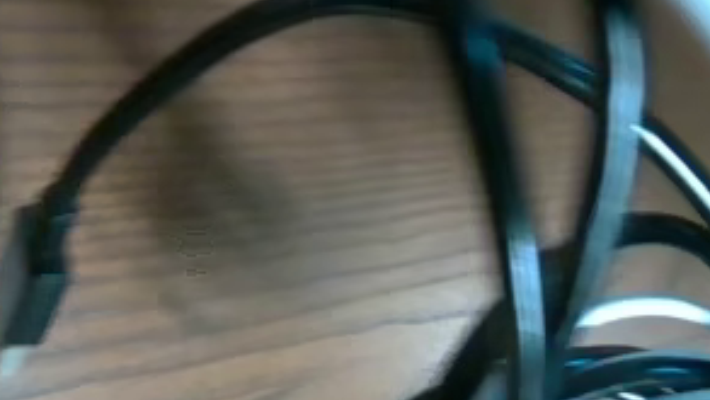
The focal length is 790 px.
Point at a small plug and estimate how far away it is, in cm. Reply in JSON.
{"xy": [35, 272], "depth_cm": 16.3}
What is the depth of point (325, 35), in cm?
19.6
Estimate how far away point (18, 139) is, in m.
0.152
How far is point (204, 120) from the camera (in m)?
0.180
